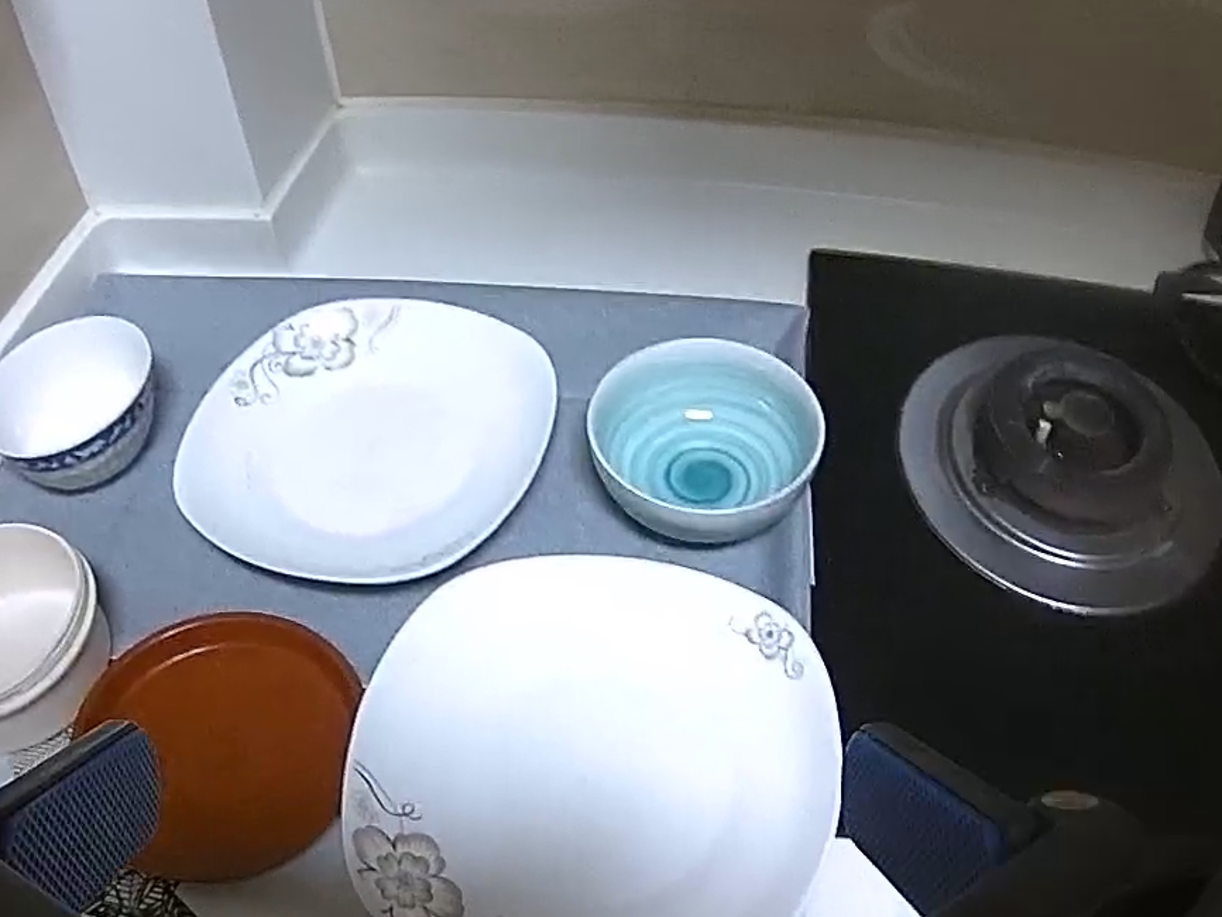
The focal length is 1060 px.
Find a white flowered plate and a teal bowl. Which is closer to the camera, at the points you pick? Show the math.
White flowered plate: at (591, 762), depth ≈ 46.4 cm
Teal bowl: at (702, 432), depth ≈ 57.1 cm
Compare the depths: 46.4 < 57.1
Closer: white flowered plate
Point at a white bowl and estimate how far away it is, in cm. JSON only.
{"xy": [67, 407], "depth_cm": 59.4}
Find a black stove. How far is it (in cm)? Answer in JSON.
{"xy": [1109, 579], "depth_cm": 48.8}
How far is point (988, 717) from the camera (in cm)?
45.5
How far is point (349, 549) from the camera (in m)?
0.537
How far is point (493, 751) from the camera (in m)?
0.470
